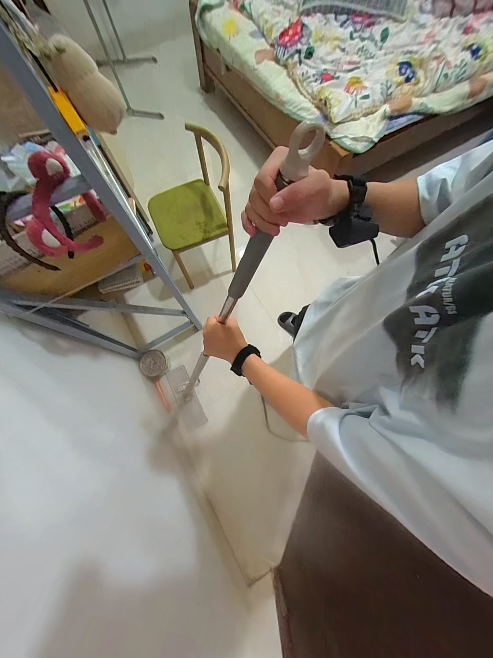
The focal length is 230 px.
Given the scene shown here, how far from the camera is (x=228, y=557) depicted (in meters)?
1.035

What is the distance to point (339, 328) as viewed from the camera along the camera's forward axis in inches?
16.46

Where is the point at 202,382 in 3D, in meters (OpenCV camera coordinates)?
(-0.246, 0.299, 1.263)

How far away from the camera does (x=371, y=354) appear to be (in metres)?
0.329

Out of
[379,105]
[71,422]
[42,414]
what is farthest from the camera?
[379,105]

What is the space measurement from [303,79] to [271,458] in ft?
7.082

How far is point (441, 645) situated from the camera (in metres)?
0.552

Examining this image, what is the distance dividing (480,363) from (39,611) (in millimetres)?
707

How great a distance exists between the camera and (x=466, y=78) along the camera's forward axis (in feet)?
3.792

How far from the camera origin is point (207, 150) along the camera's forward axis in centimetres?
110.5

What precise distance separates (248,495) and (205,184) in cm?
168.3

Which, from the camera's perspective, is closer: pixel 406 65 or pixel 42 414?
pixel 42 414

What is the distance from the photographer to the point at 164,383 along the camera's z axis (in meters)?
1.307

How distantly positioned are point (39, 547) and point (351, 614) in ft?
2.646

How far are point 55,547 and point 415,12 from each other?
2.608 metres

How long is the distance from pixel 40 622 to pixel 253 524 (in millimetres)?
986

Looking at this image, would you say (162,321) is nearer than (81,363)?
No

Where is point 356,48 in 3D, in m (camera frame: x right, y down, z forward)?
(0.604, -1.531, 1.242)

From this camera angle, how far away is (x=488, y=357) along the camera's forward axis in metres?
0.178

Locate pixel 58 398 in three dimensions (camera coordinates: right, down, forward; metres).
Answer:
(-0.512, 0.189, 0.620)

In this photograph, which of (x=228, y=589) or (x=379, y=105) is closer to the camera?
(x=228, y=589)

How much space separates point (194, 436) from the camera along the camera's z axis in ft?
3.911

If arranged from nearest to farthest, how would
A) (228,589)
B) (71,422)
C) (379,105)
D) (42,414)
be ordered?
(42,414) < (71,422) < (228,589) < (379,105)
